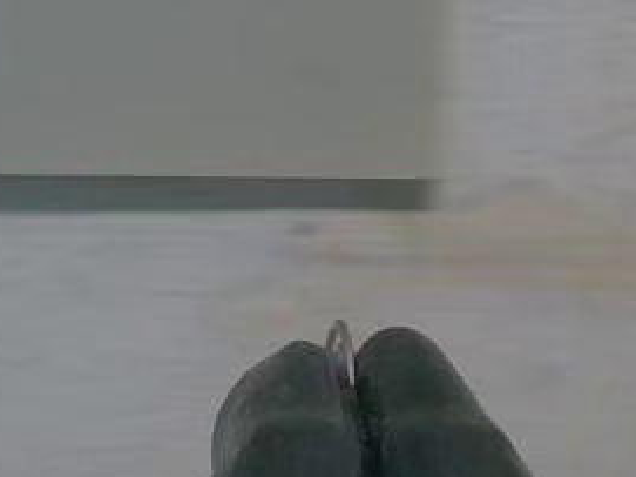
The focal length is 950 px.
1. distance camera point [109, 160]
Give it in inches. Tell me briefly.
Seen from the camera, point [109, 160] lies at a depth of 9.6 in.
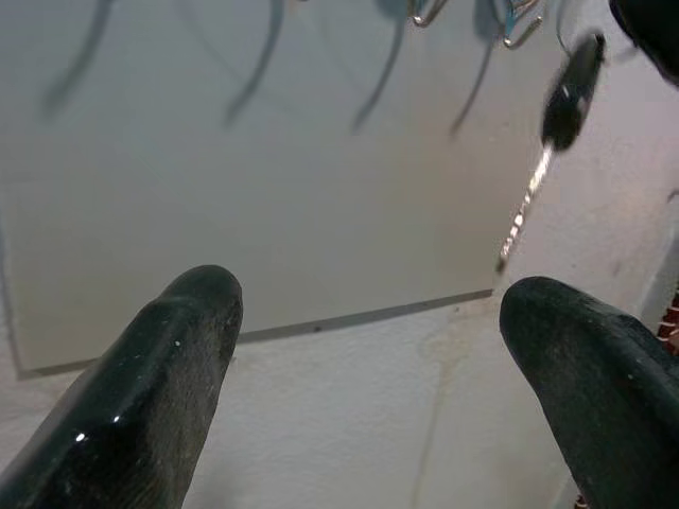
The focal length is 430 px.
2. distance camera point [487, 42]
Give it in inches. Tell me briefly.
Seen from the camera, point [487, 42] lies at a depth of 8.8 in.
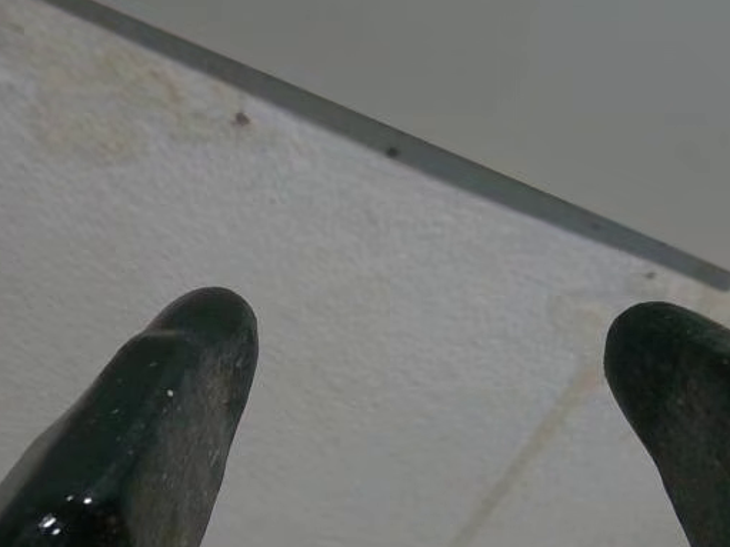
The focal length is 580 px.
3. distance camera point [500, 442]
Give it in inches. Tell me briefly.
Seen from the camera, point [500, 442] lies at a depth of 11.2 in.
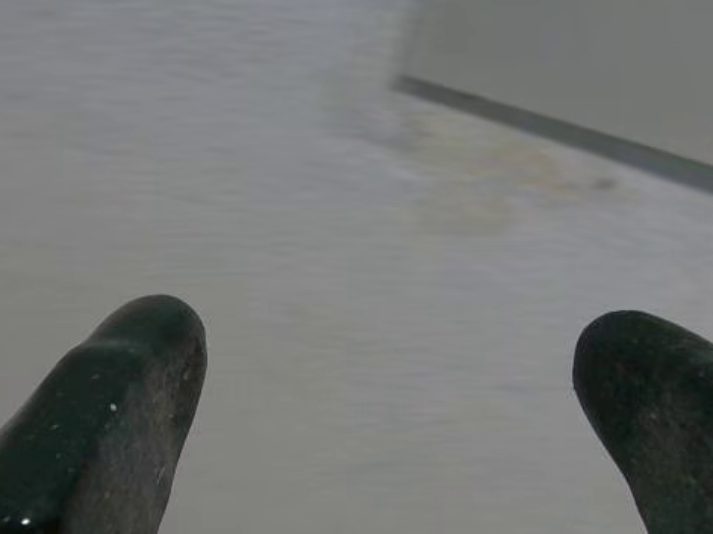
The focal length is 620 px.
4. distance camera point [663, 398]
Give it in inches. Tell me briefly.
Seen from the camera, point [663, 398] lies at a depth of 3.1 in.
